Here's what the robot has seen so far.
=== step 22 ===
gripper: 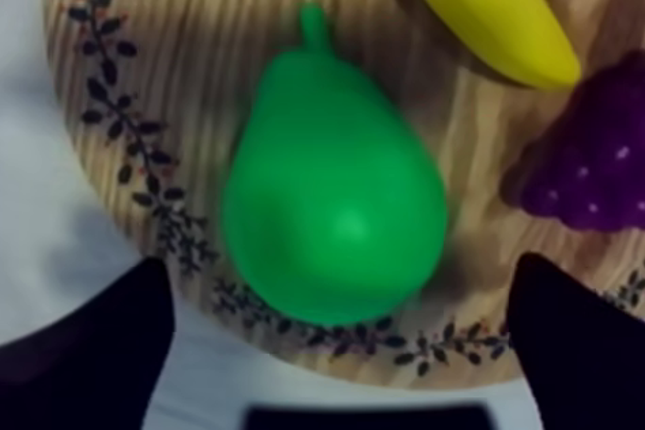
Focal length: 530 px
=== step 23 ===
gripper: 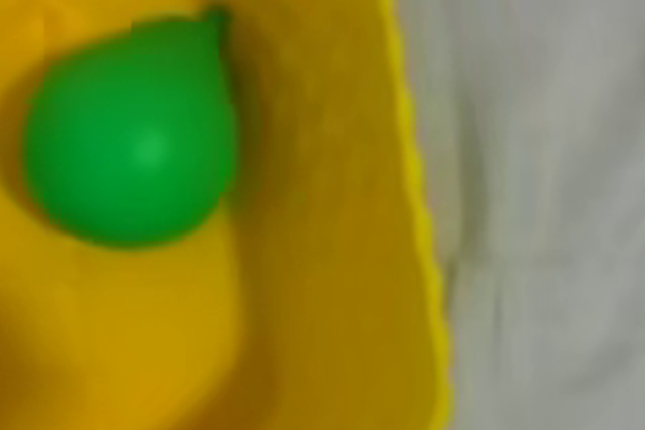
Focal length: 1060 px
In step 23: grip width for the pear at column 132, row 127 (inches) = 3
